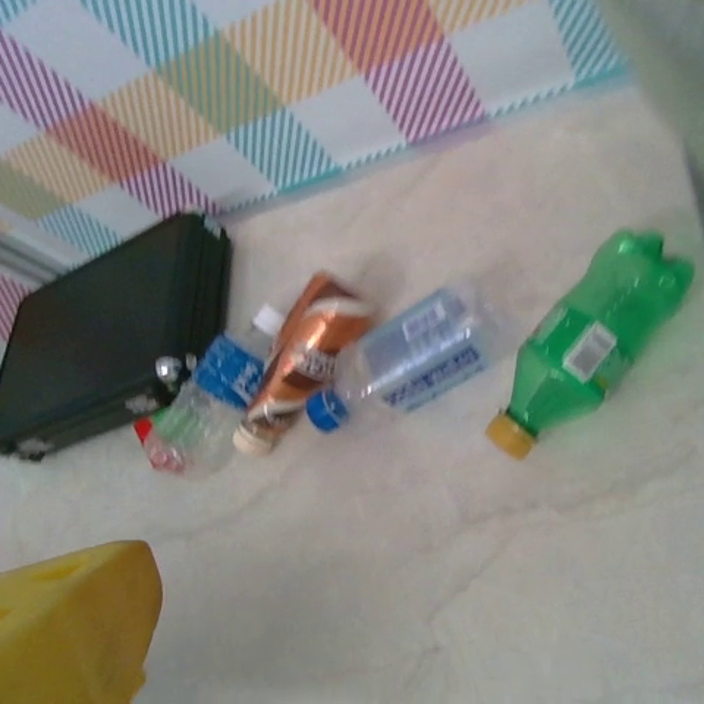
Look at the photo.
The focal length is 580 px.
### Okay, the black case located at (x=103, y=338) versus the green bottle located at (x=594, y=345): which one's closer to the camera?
green bottle

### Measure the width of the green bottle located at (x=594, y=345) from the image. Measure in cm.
5.7

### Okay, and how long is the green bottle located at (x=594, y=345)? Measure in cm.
15.5

